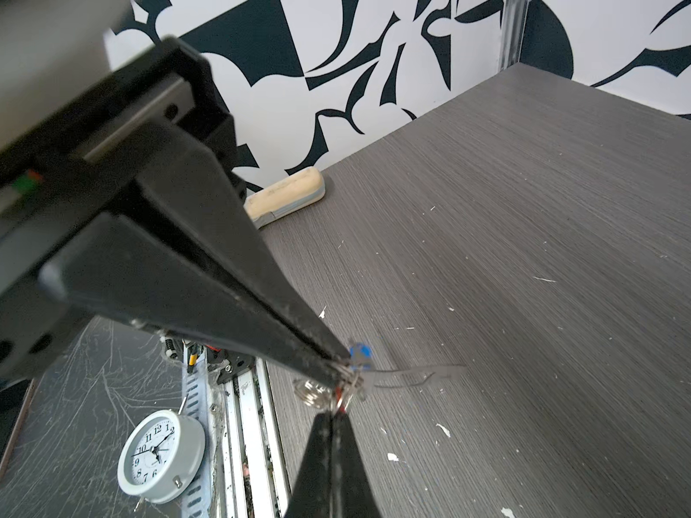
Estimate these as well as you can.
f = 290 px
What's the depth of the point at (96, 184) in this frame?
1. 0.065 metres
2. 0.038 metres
1.
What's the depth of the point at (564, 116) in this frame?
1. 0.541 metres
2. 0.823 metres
1.
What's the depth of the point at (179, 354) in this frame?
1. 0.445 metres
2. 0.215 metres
1.
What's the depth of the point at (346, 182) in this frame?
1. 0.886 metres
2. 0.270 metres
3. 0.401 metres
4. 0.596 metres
4.
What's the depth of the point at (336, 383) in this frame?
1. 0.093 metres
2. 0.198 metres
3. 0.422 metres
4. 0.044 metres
1.
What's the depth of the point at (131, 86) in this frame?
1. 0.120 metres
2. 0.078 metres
2.
